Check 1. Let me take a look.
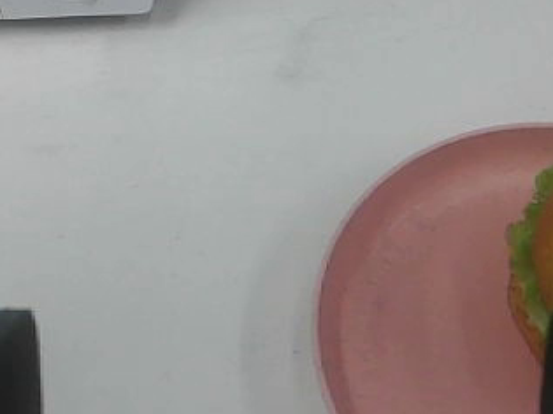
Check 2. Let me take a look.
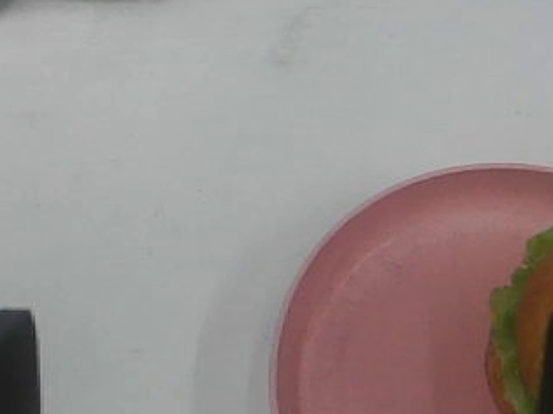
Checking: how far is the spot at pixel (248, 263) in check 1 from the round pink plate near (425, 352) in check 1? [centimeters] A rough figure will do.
That's roughly 9 centimetres.
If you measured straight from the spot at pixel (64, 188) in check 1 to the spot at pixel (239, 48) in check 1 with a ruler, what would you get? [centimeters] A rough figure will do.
Estimated: 13 centimetres.
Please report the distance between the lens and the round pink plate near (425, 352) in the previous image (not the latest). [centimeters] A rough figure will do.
39 centimetres.
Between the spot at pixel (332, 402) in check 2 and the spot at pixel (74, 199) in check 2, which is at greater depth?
The spot at pixel (74, 199) in check 2 is farther.
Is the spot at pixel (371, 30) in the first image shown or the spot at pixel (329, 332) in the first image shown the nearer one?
Should be the spot at pixel (329, 332) in the first image shown.
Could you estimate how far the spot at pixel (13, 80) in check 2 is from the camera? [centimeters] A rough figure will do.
Looks like 49 centimetres.
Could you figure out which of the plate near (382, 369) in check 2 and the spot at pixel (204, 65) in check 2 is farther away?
The spot at pixel (204, 65) in check 2 is farther.
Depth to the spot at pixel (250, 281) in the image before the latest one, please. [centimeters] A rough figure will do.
It's roughly 42 centimetres from the lens.
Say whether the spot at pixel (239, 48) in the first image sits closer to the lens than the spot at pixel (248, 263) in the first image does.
Nope.
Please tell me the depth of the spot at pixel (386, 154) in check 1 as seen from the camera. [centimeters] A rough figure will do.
It's roughly 46 centimetres from the lens.
